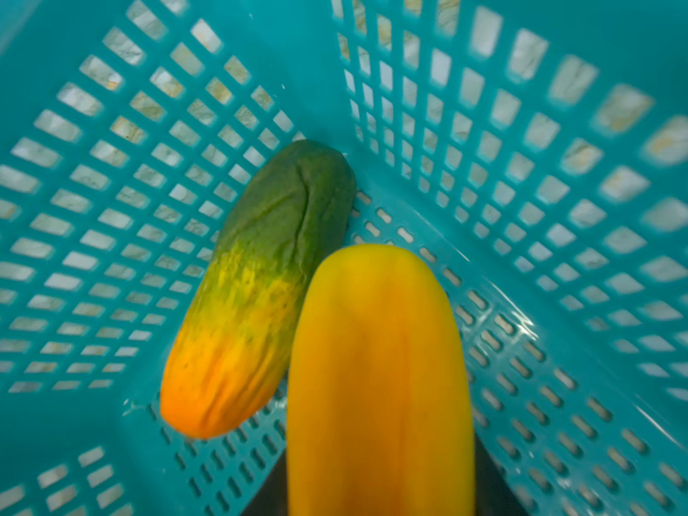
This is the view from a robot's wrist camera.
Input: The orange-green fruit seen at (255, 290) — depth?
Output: ~110 millimetres
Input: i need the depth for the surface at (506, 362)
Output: ~120 millimetres
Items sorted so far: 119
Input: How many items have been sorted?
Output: 119 items have been sorted so far.
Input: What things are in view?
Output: A teal plastic basket with holes, a cucumber-like item shading from green to orange, and a smooth yellow-orange item are in view.
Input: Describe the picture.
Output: The view looks down into a teal perforated basket where a green, yellow and orange cucumber-like item lies, with a yellow-orange item close to the camera.
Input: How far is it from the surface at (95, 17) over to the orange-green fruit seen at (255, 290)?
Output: ~87 millimetres
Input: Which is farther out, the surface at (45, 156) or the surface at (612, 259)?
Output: the surface at (45, 156)
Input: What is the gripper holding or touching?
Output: It appears to be holding a smooth, rounded yellow-orange item at the bottom of the view.
